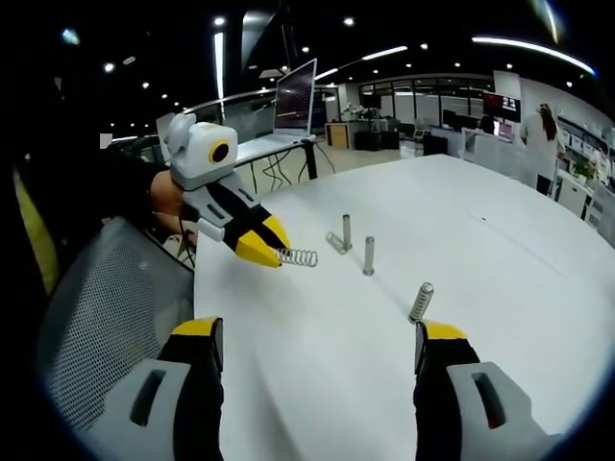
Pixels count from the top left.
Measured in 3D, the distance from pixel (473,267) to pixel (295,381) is 30.0 cm.
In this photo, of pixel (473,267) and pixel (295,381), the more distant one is pixel (473,267).
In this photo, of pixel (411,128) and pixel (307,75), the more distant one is pixel (411,128).
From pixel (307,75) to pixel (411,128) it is 586.6 cm.
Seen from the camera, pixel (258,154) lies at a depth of 49.2 cm.
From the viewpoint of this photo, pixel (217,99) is 454.2 cm away.
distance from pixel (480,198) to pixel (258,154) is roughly 64.4 cm
